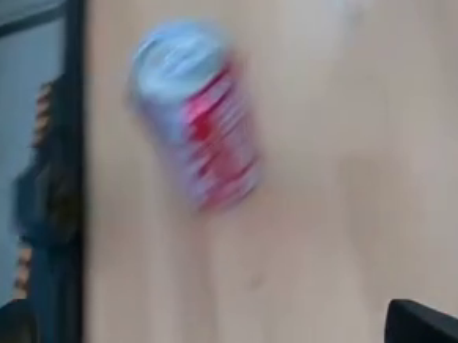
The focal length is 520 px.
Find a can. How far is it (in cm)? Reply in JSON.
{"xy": [189, 99], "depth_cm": 27.2}
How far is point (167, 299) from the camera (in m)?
0.359
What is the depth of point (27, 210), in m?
0.355
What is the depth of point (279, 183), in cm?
36.8
